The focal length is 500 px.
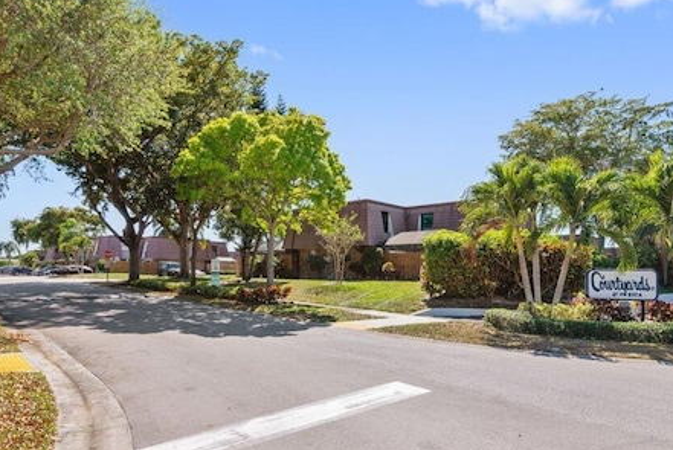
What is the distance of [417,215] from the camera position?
1445 inches

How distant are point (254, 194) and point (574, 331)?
40.8ft

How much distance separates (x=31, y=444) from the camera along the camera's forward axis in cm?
451

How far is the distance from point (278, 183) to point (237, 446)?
1426cm

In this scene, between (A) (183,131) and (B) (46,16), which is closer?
(B) (46,16)

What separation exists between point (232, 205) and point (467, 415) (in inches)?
833

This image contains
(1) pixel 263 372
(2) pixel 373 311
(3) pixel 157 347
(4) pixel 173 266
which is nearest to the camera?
(1) pixel 263 372

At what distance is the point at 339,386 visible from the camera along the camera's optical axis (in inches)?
271

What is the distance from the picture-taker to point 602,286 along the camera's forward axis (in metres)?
12.2

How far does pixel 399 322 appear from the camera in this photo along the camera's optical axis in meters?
14.3

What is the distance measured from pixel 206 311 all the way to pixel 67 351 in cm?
742

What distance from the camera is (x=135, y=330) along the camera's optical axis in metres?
12.6

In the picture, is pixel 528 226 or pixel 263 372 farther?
pixel 528 226

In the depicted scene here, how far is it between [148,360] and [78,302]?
13191mm

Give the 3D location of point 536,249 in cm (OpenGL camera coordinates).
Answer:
(525, -66, -1324)

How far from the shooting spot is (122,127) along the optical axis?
13797 mm

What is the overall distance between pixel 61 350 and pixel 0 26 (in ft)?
23.0

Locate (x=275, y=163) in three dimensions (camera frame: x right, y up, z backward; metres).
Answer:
(-2.13, 2.09, -17.68)

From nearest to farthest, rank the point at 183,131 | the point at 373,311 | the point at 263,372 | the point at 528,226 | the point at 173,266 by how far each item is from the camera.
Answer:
the point at 263,372, the point at 528,226, the point at 373,311, the point at 183,131, the point at 173,266

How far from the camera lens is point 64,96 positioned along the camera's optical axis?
13.2m

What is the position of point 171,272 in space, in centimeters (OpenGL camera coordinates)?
(-1612, -468, -4895)

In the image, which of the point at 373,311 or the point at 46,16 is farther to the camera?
the point at 373,311

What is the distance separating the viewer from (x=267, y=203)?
19.7 m
